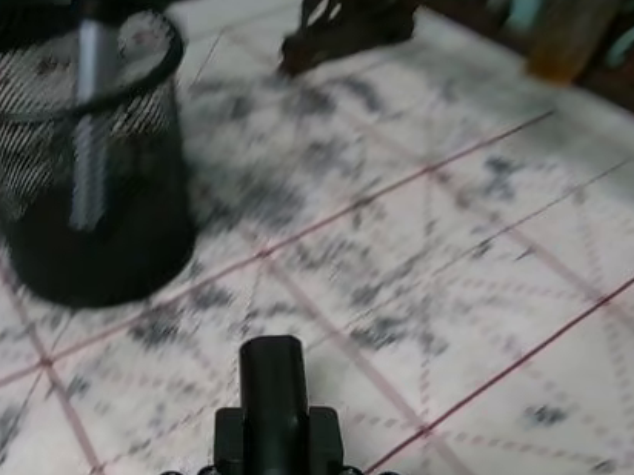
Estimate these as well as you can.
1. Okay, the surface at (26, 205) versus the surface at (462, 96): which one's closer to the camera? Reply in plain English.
Pretty sure it's the surface at (26, 205).
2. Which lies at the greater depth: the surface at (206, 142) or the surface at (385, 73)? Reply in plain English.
The farther one is the surface at (385, 73).
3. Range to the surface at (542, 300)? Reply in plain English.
Depth: 24.9 centimetres.
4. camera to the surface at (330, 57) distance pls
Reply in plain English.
36.4 centimetres from the camera.
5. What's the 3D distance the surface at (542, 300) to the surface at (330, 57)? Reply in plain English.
19.3 centimetres
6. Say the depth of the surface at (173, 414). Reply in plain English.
Close to 20.2 centimetres.
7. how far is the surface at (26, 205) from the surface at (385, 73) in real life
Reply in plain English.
Looks like 22.5 centimetres.
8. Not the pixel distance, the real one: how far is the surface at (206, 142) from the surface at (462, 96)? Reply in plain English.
The distance is about 14.4 centimetres.
